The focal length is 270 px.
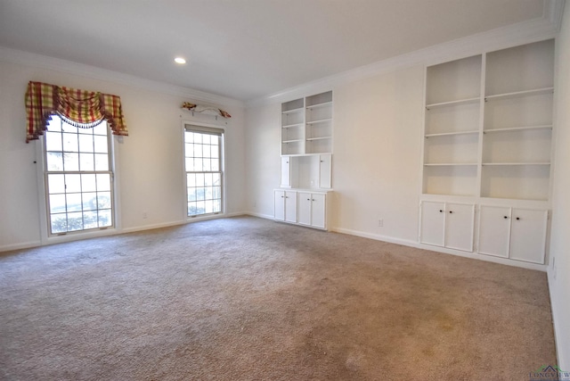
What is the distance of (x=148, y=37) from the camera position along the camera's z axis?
11.4 feet

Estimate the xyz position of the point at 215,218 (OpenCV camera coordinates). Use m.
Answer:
(-1.63, 0.65, 6.44)

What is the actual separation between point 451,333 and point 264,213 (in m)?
5.00

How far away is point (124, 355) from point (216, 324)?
614 millimetres

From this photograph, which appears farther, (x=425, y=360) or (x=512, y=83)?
(x=512, y=83)

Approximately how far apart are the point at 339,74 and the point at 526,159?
301 cm

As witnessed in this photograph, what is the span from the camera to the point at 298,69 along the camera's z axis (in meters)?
4.61

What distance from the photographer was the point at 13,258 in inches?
141

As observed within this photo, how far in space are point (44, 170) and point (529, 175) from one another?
6802mm

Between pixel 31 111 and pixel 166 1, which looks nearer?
pixel 166 1

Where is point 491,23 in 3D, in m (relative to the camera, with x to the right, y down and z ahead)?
(2.41, -1.94, 3.17)

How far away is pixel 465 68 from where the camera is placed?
3.78m

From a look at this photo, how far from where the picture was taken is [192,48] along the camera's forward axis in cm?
379

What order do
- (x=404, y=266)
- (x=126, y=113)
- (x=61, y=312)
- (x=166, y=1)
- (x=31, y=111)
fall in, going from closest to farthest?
1. (x=61, y=312)
2. (x=166, y=1)
3. (x=404, y=266)
4. (x=31, y=111)
5. (x=126, y=113)

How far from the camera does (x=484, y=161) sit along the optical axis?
361 centimetres

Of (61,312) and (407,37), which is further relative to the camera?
(407,37)

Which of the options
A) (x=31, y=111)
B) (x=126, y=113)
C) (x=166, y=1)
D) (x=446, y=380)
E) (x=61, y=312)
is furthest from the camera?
(x=126, y=113)

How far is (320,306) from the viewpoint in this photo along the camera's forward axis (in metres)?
2.34

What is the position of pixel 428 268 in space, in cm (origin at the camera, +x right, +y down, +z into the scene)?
(172, 92, 324)

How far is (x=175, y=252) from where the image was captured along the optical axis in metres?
3.81

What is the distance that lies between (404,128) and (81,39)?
464cm

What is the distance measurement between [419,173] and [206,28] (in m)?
3.48

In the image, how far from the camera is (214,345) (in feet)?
6.01
